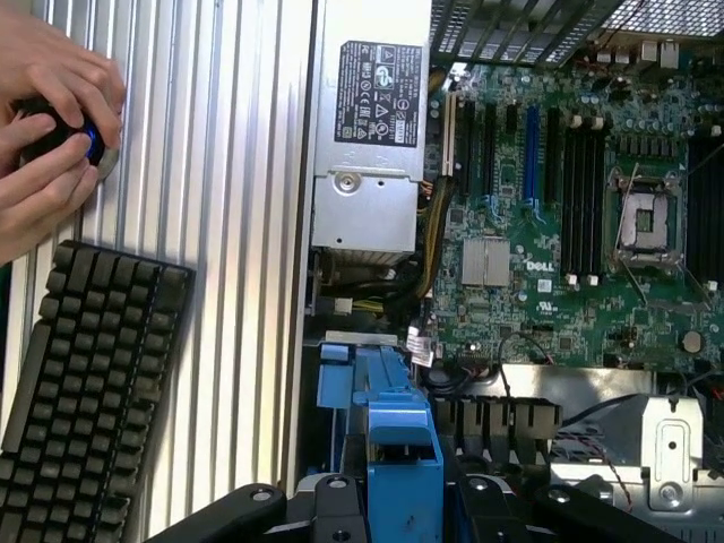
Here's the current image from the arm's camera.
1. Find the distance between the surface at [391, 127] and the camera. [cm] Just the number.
26.8
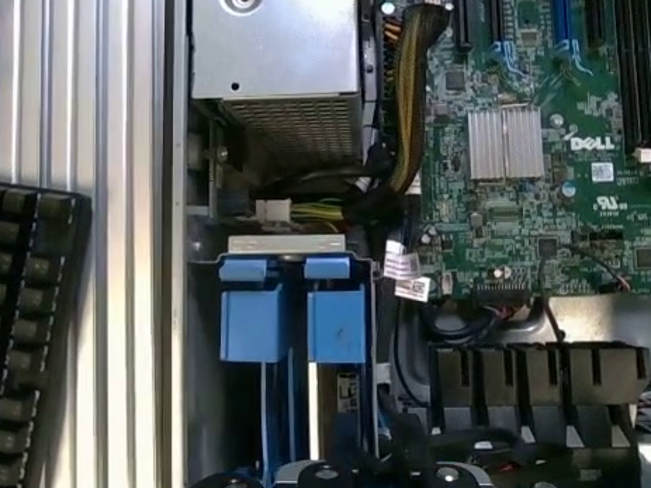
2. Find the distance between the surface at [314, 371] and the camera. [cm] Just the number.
20.9
